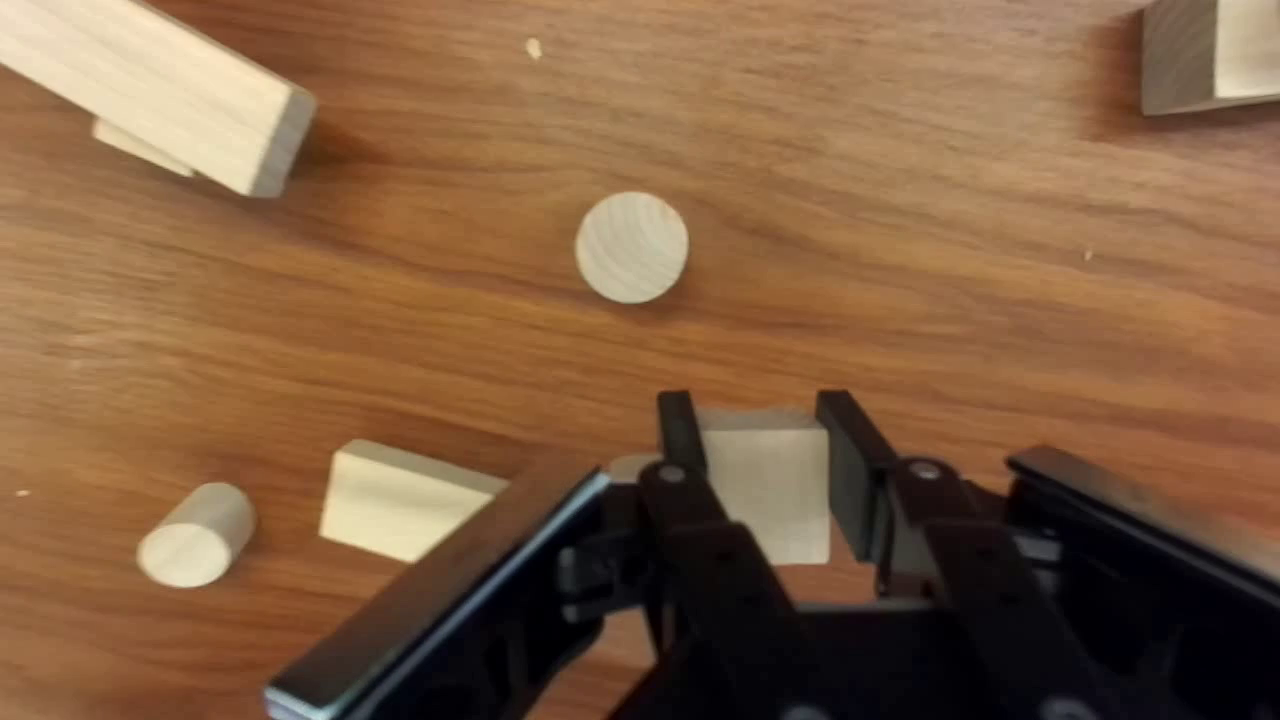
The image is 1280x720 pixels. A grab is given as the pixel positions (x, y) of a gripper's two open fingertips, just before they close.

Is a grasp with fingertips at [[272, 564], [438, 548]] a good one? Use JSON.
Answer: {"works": false, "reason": "finger_hits_object"}

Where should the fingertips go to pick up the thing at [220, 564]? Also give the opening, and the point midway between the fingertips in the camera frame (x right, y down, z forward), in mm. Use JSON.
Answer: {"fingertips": [[177, 464], [264, 581]], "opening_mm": 50, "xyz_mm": [-145, 56, 255]}

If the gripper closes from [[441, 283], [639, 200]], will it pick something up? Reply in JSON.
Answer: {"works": false, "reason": "finger_hits_object"}

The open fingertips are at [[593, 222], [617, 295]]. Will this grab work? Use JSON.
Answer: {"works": false, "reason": "finger_hits_object"}

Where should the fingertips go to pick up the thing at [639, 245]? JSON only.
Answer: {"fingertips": [[605, 164], [674, 321]]}

